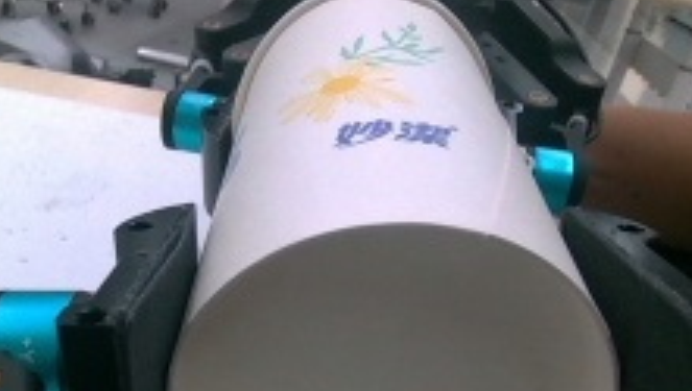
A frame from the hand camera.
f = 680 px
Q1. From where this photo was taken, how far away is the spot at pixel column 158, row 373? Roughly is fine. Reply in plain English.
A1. The range from the camera to the spot at pixel column 158, row 373 is 8 cm.

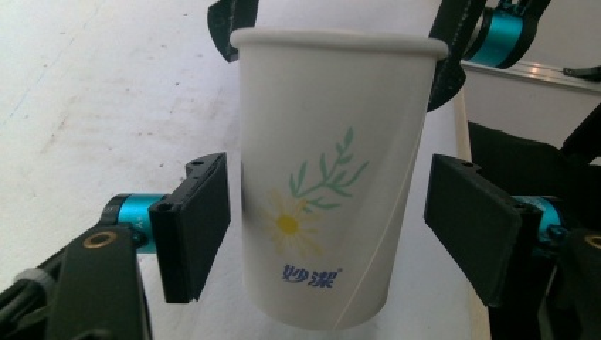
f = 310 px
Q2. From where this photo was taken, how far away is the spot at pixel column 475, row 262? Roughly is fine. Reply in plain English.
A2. The range from the camera to the spot at pixel column 475, row 262 is 8 cm.

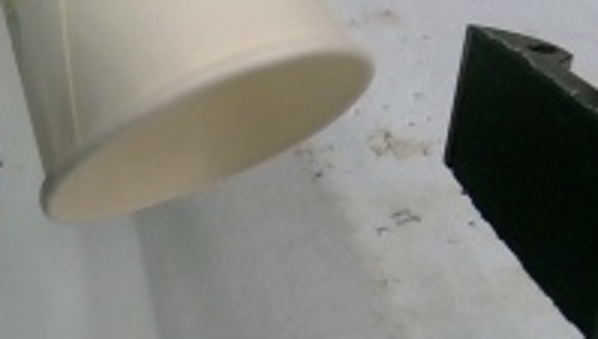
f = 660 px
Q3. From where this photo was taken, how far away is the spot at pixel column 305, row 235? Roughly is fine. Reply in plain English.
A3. The range from the camera to the spot at pixel column 305, row 235 is 21 cm.

